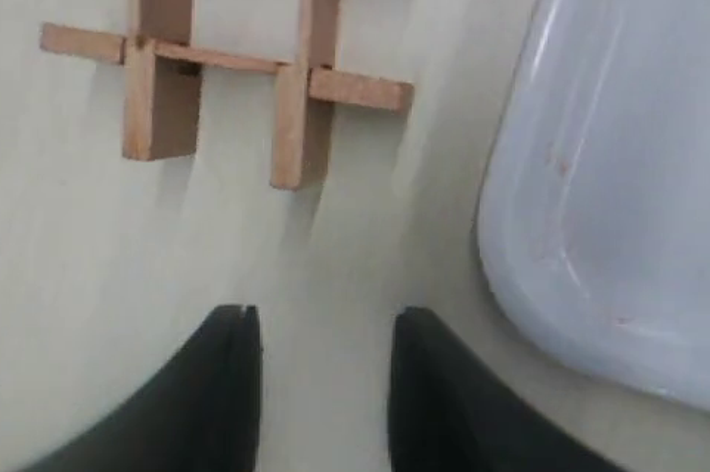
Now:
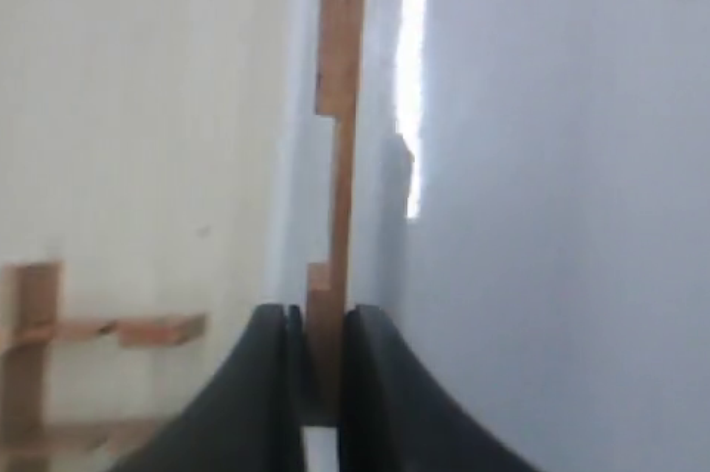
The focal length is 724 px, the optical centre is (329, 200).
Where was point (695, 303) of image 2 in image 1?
out of view
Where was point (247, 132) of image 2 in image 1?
out of view
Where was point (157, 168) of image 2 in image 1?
out of view
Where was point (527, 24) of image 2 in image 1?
out of view
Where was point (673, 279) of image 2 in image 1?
out of view
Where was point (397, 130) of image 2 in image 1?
out of view
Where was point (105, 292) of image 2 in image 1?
out of view
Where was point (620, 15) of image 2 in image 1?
out of view
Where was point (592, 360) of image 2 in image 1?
out of view
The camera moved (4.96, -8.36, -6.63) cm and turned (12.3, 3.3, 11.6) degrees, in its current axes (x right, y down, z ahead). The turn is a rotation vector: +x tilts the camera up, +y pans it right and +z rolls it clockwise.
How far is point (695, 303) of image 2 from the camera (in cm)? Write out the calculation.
In image 1: out of view, so can't triangulate
Estimated depth ≈ 20.8 cm
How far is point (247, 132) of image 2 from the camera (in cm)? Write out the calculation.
In image 1: out of view, so can't triangulate
Estimated depth ≈ 23.1 cm
